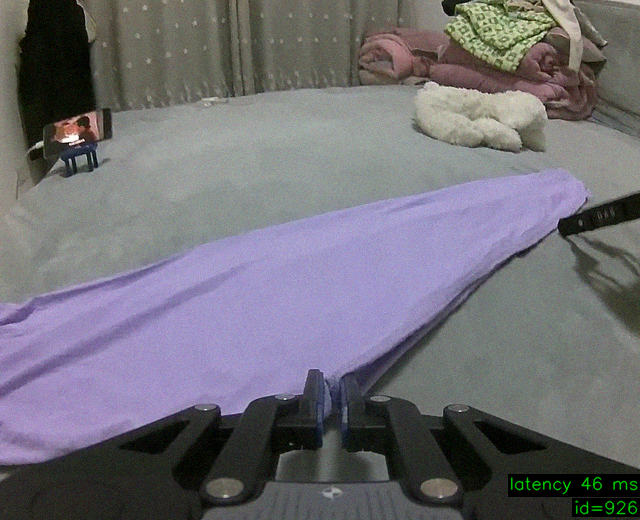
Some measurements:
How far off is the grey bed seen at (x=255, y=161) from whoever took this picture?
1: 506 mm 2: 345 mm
1

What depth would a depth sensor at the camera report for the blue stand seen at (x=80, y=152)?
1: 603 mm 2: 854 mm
1

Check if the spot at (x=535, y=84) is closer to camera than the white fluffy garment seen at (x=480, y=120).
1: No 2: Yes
1

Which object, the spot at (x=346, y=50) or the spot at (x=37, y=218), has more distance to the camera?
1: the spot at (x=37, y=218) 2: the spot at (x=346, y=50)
2

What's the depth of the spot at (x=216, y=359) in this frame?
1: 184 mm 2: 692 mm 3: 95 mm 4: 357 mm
1

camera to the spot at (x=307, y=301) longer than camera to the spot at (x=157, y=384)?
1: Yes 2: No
1

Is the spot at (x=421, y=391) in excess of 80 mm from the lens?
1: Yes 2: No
1

